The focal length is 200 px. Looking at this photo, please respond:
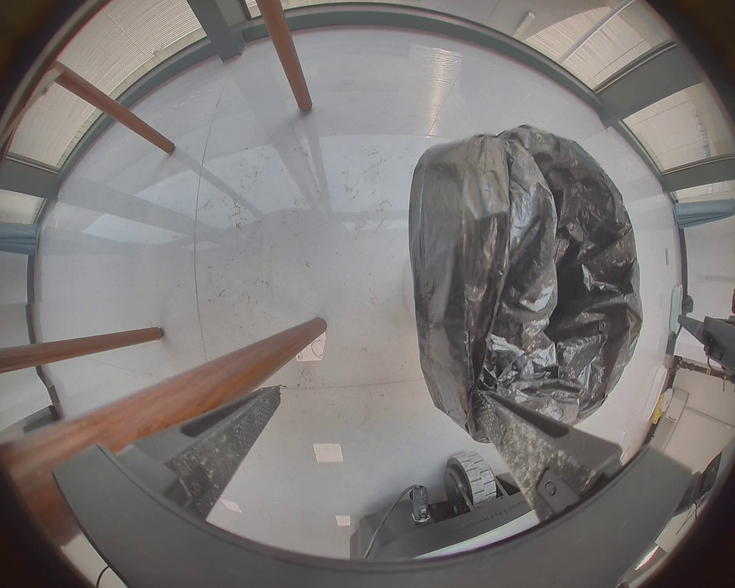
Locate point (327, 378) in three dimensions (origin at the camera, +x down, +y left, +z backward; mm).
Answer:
(143, 63, -322)

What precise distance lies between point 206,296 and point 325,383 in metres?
0.268

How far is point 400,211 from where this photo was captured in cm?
32.1

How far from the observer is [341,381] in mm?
324

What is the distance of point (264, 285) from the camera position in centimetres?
31.2

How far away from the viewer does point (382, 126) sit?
1.027ft

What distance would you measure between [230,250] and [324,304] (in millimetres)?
195

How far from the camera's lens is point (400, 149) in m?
0.318

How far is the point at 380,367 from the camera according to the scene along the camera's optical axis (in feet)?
1.071

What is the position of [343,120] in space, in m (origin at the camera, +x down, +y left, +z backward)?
(-0.333, 0.041, -0.307)

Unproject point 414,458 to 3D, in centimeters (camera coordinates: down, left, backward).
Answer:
(34.7, -10.3, -33.9)

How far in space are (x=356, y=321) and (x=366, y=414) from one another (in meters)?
0.175

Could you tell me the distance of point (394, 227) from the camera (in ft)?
1.052

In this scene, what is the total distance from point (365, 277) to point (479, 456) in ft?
1.599

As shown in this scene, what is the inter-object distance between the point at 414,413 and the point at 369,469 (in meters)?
0.164

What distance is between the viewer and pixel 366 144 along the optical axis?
31.2 centimetres

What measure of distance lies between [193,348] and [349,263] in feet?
1.145

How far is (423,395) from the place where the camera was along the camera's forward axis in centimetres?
33.7
